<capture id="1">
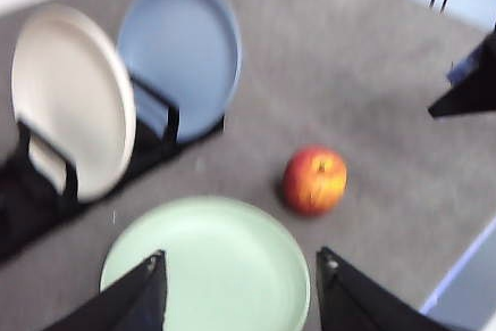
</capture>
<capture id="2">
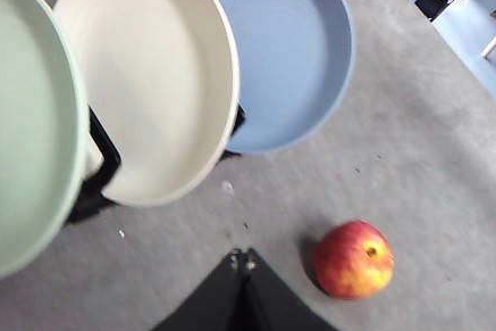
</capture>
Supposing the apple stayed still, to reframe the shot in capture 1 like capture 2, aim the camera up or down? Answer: up
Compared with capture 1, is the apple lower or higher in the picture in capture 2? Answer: lower
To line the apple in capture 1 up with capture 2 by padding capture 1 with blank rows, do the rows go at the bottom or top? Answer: top
